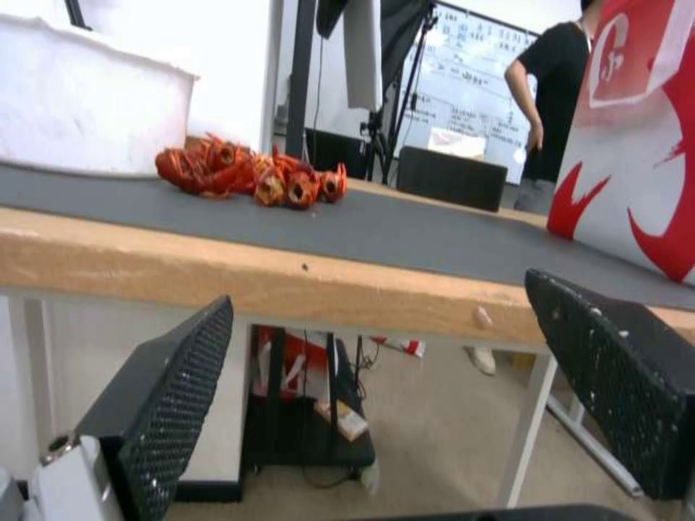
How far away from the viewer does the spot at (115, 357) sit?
about 870 mm
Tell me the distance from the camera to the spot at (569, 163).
about 581 mm
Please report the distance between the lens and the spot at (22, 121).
about 270 mm
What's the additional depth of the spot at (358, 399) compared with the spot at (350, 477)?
about 217 mm
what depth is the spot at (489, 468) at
about 1311 mm
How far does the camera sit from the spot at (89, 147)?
about 283 mm
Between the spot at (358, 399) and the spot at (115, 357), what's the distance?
about 835 mm
